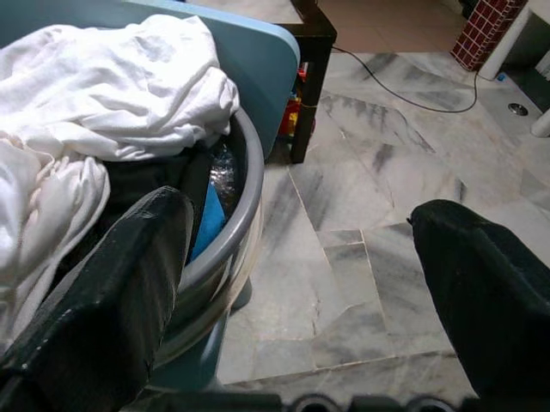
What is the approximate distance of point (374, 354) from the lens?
0.824m

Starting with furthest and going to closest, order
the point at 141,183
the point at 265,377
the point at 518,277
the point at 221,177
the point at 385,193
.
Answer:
1. the point at 385,193
2. the point at 265,377
3. the point at 221,177
4. the point at 141,183
5. the point at 518,277

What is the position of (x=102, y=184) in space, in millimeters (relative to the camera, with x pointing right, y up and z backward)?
(-140, 15, -274)

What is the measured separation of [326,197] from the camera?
3.540 feet

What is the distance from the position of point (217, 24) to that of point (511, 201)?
117.9 centimetres

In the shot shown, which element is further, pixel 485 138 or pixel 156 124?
pixel 485 138

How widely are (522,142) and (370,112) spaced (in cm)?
62.5

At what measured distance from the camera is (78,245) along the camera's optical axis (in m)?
0.242

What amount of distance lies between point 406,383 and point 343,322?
0.193 metres

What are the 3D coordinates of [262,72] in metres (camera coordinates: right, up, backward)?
(-0.018, 0.161, -0.423)

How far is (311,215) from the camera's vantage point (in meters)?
1.033

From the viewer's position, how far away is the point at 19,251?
19.3cm

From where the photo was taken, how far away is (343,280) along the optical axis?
92.5 centimetres

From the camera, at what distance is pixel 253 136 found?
36.2 centimetres

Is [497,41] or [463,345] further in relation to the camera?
[497,41]

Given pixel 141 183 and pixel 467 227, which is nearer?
pixel 467 227

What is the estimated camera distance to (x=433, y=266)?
8.9cm

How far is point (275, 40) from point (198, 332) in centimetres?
34.0

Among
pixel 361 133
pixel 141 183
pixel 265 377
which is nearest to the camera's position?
pixel 141 183

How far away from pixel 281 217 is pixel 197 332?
0.664 metres

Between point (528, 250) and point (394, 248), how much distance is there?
3.218 feet

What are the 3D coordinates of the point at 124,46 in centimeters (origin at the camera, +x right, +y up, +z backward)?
(-14.7, 15.0, -32.7)

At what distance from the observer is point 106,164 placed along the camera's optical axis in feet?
0.985
